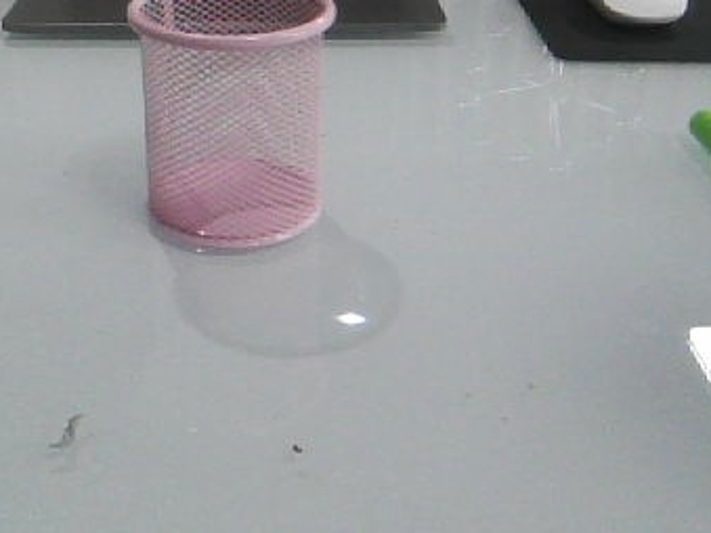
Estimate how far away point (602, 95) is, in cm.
60.9
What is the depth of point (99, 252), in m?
0.455
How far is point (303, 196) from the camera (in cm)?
45.9
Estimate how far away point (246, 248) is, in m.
0.447
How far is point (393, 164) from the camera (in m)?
0.531
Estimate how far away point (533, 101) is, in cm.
60.0
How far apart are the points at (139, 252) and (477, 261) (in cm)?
14.7
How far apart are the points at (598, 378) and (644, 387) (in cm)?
1.6
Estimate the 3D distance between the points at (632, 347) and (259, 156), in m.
0.164
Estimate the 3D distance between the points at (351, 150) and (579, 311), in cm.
16.8
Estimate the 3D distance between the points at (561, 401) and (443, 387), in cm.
4.1
